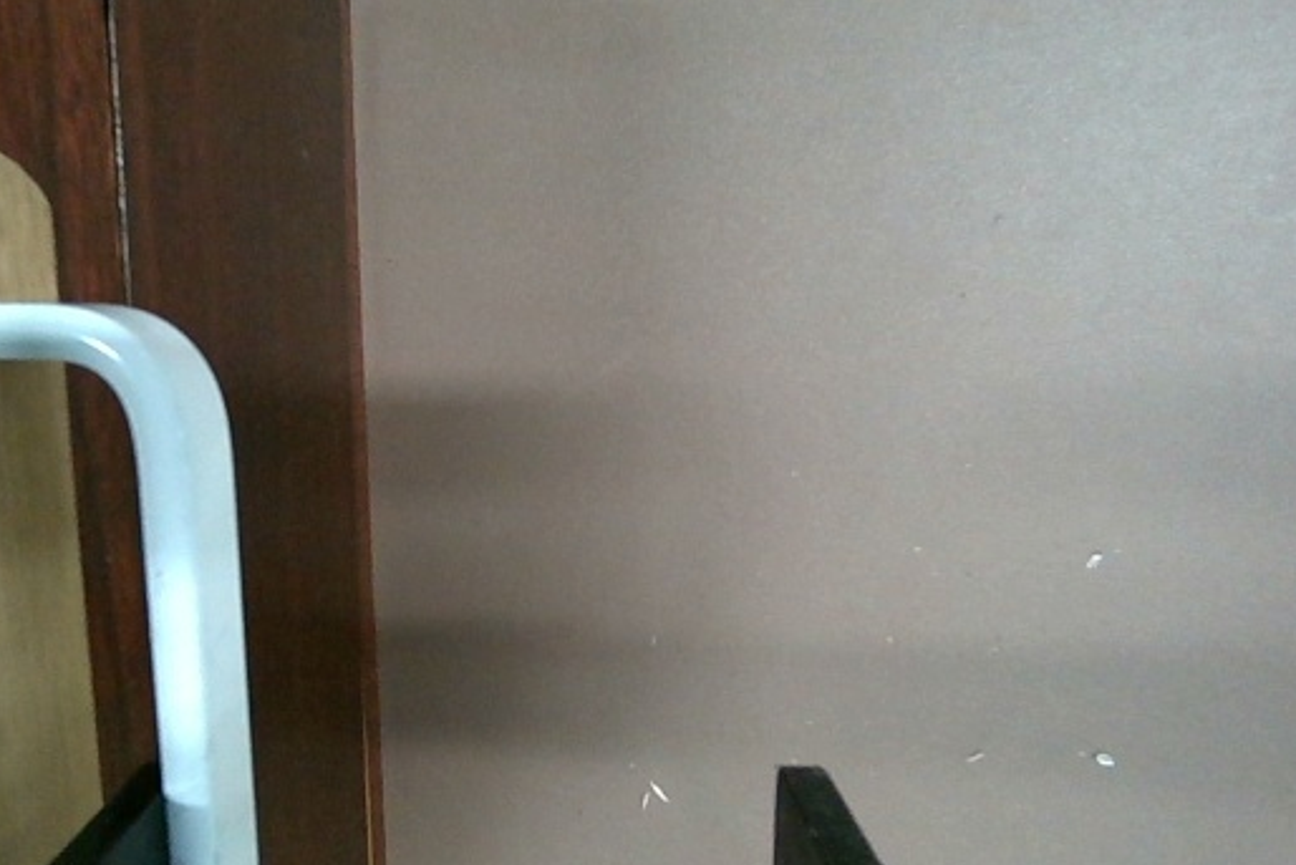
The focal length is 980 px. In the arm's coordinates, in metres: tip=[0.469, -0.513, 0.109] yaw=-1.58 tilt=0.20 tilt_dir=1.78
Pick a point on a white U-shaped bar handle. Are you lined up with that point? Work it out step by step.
White U-shaped bar handle: pixel (165, 384)
Spot straight below the gripper: (595, 612)
Error right in the picture ≈ -0.031 m
Error up in the picture ≈ 0.076 m
Picture right, in the arm's axes = (cos(yaw), sin(yaw)) = (cos(-1.58), sin(-1.58)) = (-0.009, -1.000)
Picture up, in the arm's axes = (-sin(yaw), cos(yaw)) = (1.000, -0.009)
Move = error right · picture right + error up · picture up = -0.031 · (-0.009, -1.000) + 0.076 · (1.000, -0.009) = (0.076, 0.030) m
Goal = tip + move = (0.469, -0.513) + (0.076, 0.030) = (0.545, -0.483) m
Distance to move = √(0.076² + 0.030²) = 0.082 m
Lined up (within 0.02 m)? 0.082 ≥ 0.02, so no
